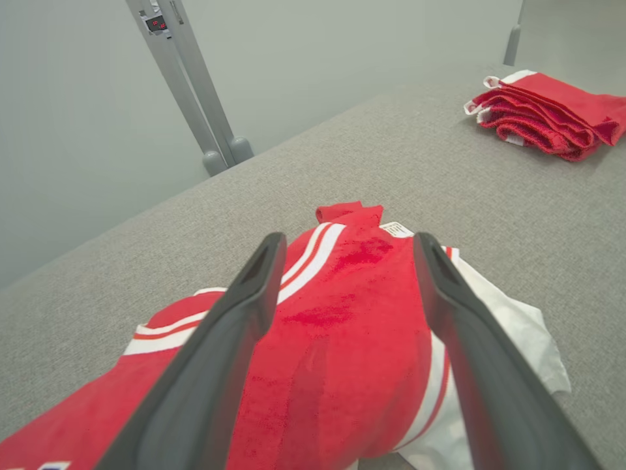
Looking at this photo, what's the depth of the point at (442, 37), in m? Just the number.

0.83

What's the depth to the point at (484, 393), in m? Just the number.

0.06

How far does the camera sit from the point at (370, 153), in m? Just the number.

0.38

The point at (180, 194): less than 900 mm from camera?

Yep.

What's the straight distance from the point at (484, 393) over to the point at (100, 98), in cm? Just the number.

65

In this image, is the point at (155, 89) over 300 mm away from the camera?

Yep.

